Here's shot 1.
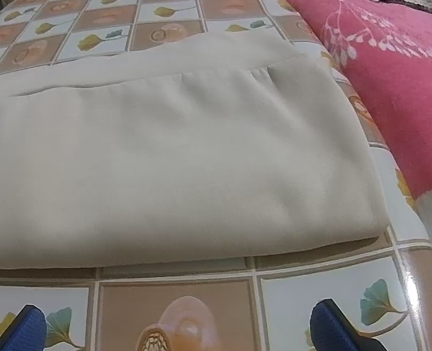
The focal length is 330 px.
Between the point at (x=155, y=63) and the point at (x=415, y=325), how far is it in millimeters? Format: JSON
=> {"result_mm": 287}
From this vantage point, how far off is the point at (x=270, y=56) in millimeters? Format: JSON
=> {"result_mm": 291}
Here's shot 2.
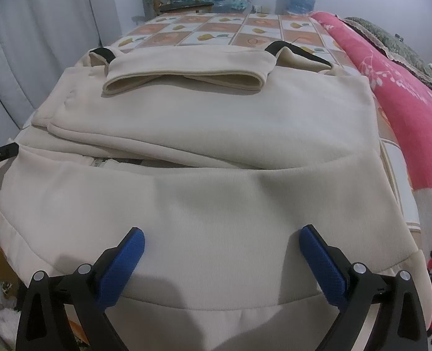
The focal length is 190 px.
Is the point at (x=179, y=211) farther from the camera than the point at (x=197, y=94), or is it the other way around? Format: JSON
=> {"result": "point at (x=197, y=94)"}
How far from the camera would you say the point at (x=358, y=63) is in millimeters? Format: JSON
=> {"result_mm": 252}
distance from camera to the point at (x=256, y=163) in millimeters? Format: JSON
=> {"result_mm": 123}
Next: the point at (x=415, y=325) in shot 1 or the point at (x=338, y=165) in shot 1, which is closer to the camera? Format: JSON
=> {"result": "point at (x=415, y=325) in shot 1"}
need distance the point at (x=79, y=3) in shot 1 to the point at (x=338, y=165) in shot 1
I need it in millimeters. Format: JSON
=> {"result_mm": 564}
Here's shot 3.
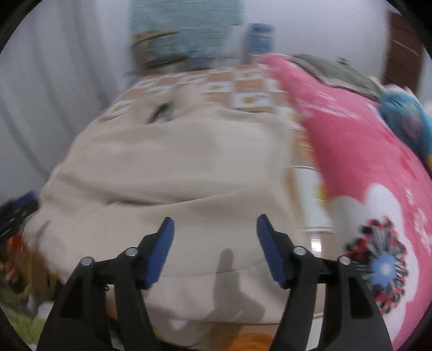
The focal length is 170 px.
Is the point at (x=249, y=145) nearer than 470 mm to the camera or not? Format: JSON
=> {"result": true}
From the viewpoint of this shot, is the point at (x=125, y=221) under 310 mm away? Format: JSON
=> {"result": true}
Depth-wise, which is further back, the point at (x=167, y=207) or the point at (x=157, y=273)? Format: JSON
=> {"result": "point at (x=167, y=207)"}
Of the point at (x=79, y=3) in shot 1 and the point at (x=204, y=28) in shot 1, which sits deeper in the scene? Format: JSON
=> {"result": "point at (x=79, y=3) in shot 1"}
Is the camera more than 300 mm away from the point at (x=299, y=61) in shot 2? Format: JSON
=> {"result": false}
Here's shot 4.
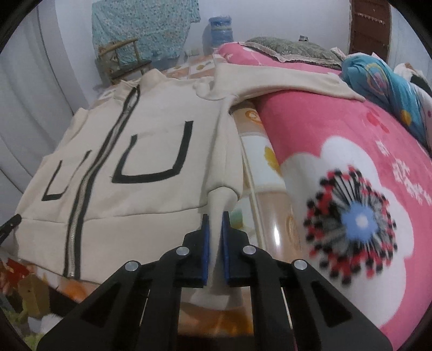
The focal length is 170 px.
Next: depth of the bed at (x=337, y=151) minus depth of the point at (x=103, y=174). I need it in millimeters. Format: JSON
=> {"result_mm": -74}
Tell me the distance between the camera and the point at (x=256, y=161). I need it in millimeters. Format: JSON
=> {"result_mm": 207}
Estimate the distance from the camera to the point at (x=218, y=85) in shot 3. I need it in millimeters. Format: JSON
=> {"result_mm": 458}
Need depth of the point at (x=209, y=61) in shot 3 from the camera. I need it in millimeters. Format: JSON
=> {"result_mm": 1621}
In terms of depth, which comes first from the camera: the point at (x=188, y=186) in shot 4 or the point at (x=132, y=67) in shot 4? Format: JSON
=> {"result": "point at (x=188, y=186) in shot 4"}
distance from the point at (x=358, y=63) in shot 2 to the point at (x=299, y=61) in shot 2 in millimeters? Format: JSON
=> {"result_mm": 202}
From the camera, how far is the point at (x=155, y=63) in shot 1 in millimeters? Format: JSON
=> {"result_mm": 284}
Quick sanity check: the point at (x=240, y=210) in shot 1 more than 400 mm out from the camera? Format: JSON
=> {"result": false}
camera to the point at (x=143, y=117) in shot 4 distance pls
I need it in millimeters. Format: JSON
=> {"result_mm": 323}
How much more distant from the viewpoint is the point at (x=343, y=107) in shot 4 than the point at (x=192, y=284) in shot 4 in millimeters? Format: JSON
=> {"result_mm": 177}
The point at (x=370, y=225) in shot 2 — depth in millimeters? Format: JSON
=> {"result_mm": 96}
